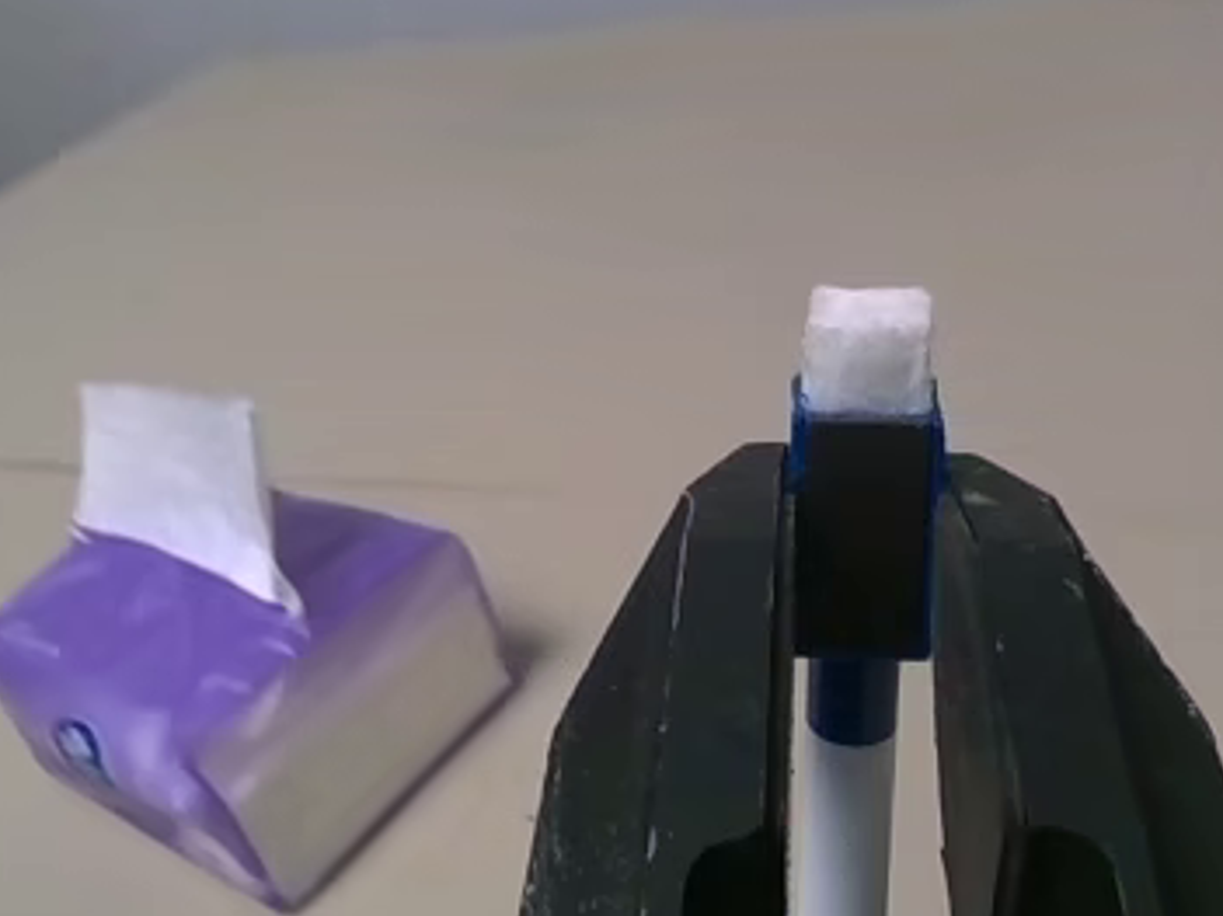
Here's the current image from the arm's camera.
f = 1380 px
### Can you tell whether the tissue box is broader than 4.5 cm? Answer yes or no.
yes

